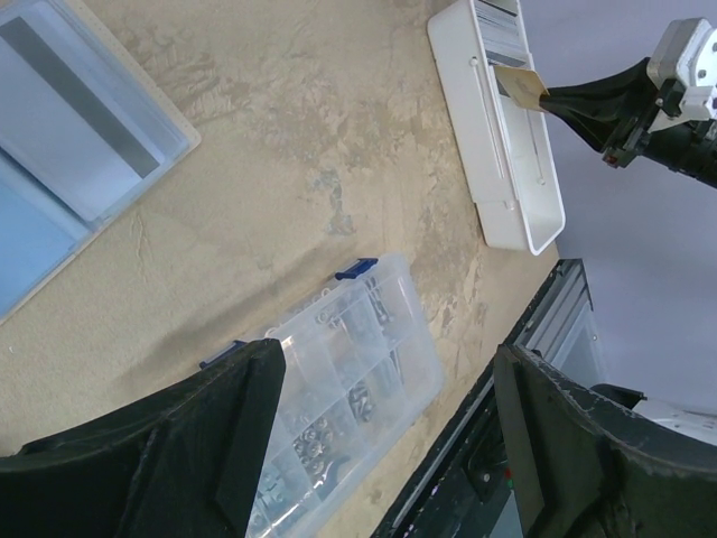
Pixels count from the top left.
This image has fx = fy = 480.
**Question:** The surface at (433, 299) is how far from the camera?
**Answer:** Approx. 48.5 cm

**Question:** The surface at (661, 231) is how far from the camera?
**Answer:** Approx. 62.6 cm

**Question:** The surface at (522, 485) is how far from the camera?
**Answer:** Approx. 11.2 cm

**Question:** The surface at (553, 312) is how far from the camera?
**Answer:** Approx. 66.7 cm

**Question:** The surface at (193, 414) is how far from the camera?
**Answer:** Approx. 9.3 cm

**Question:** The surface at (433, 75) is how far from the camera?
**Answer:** Approx. 48.6 cm

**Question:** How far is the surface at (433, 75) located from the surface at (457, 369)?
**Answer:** Approx. 30.8 cm

